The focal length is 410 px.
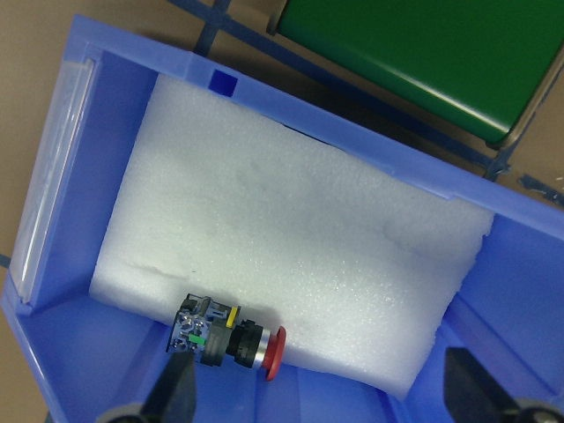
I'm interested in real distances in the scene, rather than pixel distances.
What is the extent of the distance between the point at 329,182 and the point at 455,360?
0.166m

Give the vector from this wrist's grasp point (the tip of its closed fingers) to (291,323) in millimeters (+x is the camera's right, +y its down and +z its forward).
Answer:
(-7, 26, 148)

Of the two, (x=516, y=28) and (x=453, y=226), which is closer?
(x=516, y=28)

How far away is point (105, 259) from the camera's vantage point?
295 mm

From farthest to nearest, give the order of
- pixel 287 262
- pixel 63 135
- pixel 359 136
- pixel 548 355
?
pixel 287 262
pixel 63 135
pixel 548 355
pixel 359 136

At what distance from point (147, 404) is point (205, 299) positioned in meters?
0.189

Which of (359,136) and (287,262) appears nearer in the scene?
(359,136)

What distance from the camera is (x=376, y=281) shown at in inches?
11.84

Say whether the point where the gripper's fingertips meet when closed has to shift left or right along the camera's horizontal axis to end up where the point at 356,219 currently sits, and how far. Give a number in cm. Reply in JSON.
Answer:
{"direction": "right", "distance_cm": 3.9}

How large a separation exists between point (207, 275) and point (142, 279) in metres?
0.048

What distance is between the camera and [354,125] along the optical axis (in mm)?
170

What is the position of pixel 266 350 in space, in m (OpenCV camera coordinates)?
(-0.013, 0.096, 0.286)

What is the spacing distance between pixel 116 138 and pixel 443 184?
0.656 feet

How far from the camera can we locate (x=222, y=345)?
0.280m

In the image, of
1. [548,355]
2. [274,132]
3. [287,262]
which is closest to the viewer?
[548,355]

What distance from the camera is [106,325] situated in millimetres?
286

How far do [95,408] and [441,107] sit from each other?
0.848 feet

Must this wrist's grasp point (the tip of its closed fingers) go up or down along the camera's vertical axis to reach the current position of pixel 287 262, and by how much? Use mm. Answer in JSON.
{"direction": "up", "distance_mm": 22}

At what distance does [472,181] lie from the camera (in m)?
0.177

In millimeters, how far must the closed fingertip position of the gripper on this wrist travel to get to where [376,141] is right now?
92

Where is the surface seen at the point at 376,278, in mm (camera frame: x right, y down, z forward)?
(68, 48, 300)

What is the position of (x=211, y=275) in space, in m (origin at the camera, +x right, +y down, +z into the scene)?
(-0.053, 0.046, 0.299)

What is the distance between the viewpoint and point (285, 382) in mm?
301

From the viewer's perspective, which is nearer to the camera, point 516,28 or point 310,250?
point 516,28

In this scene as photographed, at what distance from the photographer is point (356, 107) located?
0.997 ft

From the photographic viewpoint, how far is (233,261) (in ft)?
0.972
